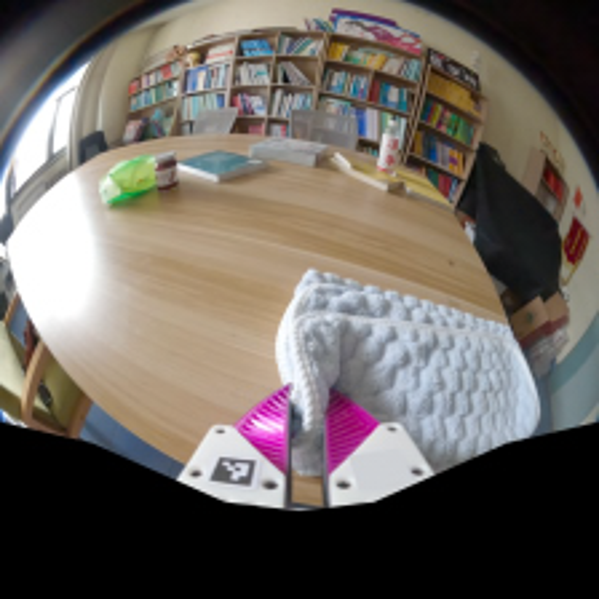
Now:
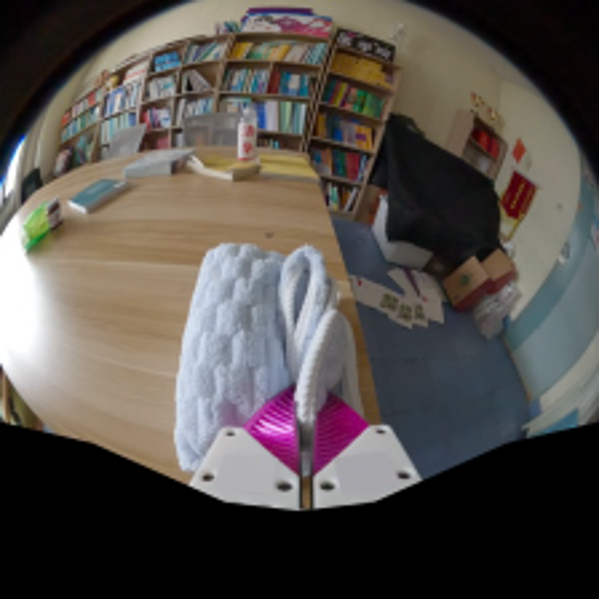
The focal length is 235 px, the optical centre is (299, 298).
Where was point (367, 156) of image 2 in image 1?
[458, 181]
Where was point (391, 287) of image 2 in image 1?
hidden
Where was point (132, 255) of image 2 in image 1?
[330, 251]
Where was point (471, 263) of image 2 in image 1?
[537, 302]
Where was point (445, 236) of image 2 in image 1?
[519, 273]
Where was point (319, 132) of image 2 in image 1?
[416, 149]
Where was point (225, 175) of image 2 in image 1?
[378, 184]
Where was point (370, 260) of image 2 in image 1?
hidden
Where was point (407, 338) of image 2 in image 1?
hidden
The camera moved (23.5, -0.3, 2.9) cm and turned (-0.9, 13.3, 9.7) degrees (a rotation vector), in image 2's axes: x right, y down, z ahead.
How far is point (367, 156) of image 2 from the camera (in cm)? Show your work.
Match in image 1: (458, 181)
Lens distortion: too large to triangulate
Estimated depth ~ 177.1 cm
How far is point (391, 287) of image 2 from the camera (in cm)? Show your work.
Match in image 1: hidden, so can't triangulate
Estimated depth ~ 155.6 cm
